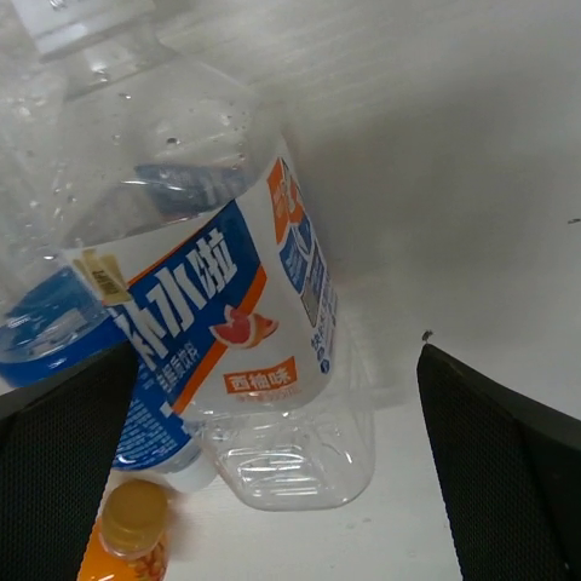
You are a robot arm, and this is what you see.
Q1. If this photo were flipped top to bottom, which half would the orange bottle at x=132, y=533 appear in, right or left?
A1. Left

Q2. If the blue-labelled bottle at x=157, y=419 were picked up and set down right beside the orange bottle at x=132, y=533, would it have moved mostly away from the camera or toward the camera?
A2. Away from the camera

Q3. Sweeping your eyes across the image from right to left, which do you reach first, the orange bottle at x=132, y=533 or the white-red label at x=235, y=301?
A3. The white-red label

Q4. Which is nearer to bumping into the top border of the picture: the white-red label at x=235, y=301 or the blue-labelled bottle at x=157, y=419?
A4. The white-red label

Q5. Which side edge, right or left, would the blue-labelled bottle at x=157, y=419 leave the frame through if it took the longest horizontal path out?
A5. Right

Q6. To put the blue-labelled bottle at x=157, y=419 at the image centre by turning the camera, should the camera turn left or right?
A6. Left

